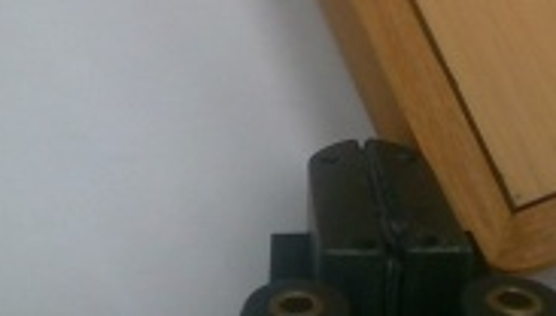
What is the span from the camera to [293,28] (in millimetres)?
143

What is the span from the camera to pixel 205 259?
132mm

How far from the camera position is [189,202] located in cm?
13.5

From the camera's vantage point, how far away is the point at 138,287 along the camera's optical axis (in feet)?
0.427

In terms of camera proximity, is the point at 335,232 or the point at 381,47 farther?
the point at 381,47

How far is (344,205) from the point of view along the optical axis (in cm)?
8.4

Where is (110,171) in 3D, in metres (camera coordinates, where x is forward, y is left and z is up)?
(0.136, 0.034, -0.003)

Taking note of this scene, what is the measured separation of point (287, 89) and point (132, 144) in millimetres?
34

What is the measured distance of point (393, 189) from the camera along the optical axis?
0.088 meters

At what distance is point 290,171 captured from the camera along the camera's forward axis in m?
0.138

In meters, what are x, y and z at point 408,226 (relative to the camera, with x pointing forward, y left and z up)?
(0.078, -0.016, -0.008)

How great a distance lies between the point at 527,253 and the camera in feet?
0.344

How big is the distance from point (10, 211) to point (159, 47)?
0.045 m

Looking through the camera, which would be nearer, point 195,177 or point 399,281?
point 399,281

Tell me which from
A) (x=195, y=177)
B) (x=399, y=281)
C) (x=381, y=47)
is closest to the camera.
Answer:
(x=399, y=281)

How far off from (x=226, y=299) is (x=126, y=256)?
21 mm

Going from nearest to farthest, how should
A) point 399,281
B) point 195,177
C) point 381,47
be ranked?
point 399,281 → point 381,47 → point 195,177

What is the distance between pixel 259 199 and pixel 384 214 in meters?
0.057

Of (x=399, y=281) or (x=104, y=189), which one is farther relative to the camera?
(x=104, y=189)

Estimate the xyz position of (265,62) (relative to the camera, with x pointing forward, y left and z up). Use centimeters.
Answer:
(14.4, 0.2, 2.1)

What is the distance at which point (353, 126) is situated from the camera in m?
0.132
